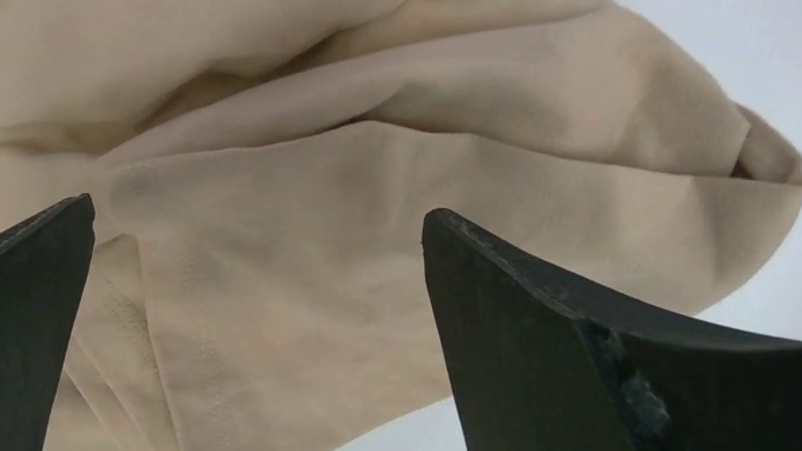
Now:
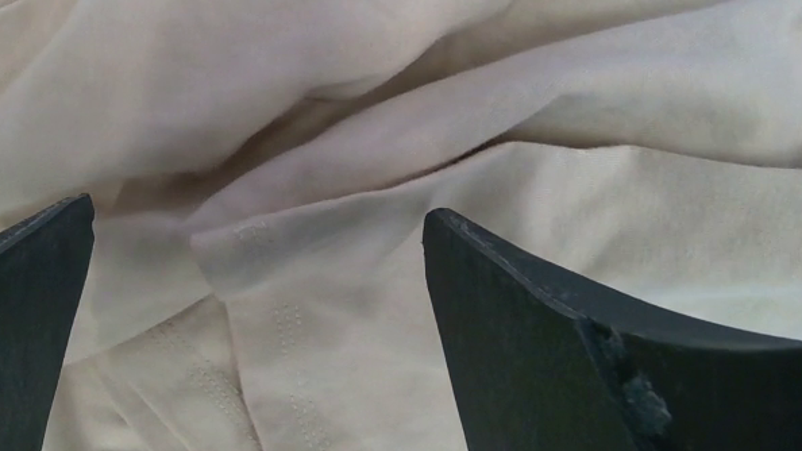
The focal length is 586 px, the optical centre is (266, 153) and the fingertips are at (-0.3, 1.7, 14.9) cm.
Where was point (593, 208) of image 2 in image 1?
[439, 185]
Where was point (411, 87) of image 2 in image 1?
[302, 69]
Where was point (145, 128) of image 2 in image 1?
[73, 83]
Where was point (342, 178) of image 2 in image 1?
[227, 137]
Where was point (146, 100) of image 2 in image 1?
[76, 60]
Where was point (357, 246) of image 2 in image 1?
[239, 194]
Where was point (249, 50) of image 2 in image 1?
[165, 28]
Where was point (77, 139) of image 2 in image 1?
[18, 88]
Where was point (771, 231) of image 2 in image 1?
[571, 214]
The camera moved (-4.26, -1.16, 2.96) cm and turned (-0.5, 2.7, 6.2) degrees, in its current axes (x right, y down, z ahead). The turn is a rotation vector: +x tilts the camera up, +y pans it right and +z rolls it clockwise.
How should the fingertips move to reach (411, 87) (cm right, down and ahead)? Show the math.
Same point in image 1: (302, 69)
Lens distortion: small
With the camera's turn undone = (302, 69) rotated by (0.5, -2.7, -6.2) degrees = (265, 62)
Shift in x = 265 − 411 = -146 px
Pixels from centre = 265 − 266 = -1 px
Depth = (focal length × move right − pixels from centre × move ahead) ÷ shift = (586 × (-4.26) − (-1) × 2.96) ÷ (-146) = (-2496.36 − (-2.96)) ÷ (-146) = -2493.4 ÷ (-146) = 17.1 cm
Right of the camera = (x − centre x) × depth ÷ focal length = (411 − 266) × 17.1 ÷ 586 = 4.2 cm
Down from the camera = (y − centre y) × depth ÷ focal length = (87 − 153) × 17.1 ÷ 586 = -1.9 cm
Offset = (right, down, depth) − fingertips = (4.2, -1.9, 17.1) − (-0.3, 1.7, 14.9) = (4.5, -3.6, 2.2) cm
Between the fingers? no
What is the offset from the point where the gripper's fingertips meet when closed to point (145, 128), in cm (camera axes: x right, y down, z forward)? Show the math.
Same point in image 1: (73, 83)
Lens distortion: small
With the camera's turn undone = (73, 83) rotated by (0.5, -2.7, -6.2) degrees = (35, 100)
Shift in x = 35 − 145 = -110 px
Pixels from centre = 35 − 266 = -231 px
Depth = (focal length × move right − pixels from centre × move ahead) ÷ shift = (586 × (-4.26) − (-231) × 2.96) ÷ (-110) = (-2496.36 − (-683.76)) ÷ (-110) = -1812.6 ÷ (-110) = 16.5 cm
Right of the camera = (x − centre x) × depth ÷ focal length = (145 − 266) × 16.5 ÷ 586 = -3.4 cm
Down from the camera = (y − centre y) × depth ÷ focal length = (128 − 153) × 16.5 ÷ 586 = -0.7 cm
Offset = (right, down, depth) − fingertips = (-3.4, -0.7, 16.5) − (-0.3, 1.7, 14.9) = (-3.1, -2.4, 1.6) cm
Between the fingers? no
